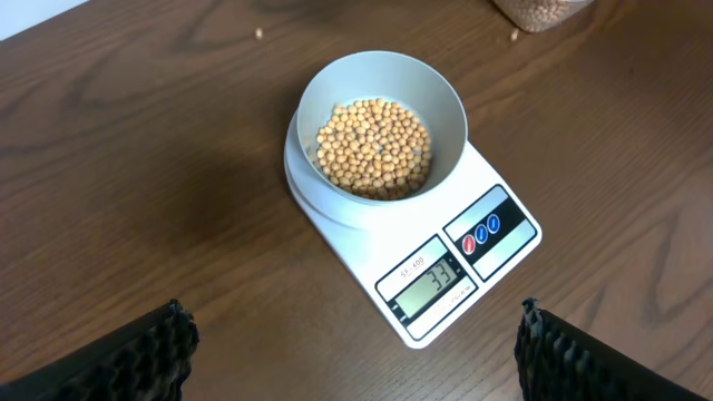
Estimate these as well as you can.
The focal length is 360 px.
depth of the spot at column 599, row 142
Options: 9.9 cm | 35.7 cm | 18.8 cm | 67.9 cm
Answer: 35.7 cm
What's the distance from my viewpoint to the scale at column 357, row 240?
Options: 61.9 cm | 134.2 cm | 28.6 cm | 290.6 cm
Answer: 28.6 cm
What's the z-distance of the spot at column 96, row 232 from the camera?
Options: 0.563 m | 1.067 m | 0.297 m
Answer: 0.297 m
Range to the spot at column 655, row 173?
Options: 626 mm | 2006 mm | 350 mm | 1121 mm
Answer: 350 mm
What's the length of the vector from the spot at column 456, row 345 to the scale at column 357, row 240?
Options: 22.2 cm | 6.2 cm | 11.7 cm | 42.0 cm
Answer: 11.7 cm
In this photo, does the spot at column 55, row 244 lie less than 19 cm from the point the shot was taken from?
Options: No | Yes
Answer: No
